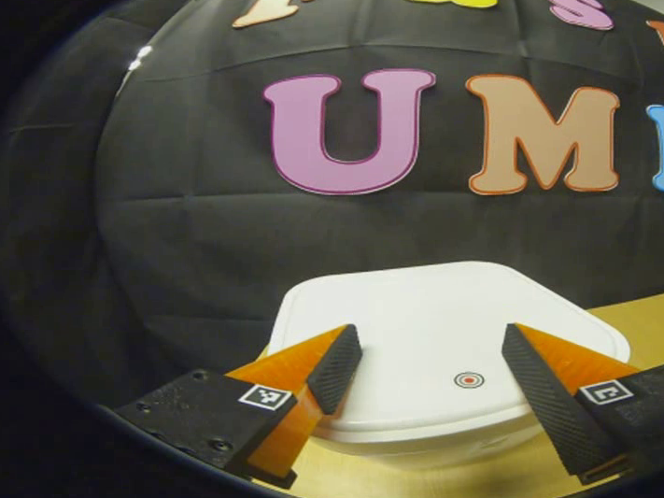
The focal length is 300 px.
camera-to-surface at column 244, row 332 distance - 67.8 cm.
range the surface at column 646, row 170 to the surface at column 602, row 275 - 31.0 cm.
the surface at column 466, row 21 to the surface at column 244, row 332 straight line - 92.5 cm.
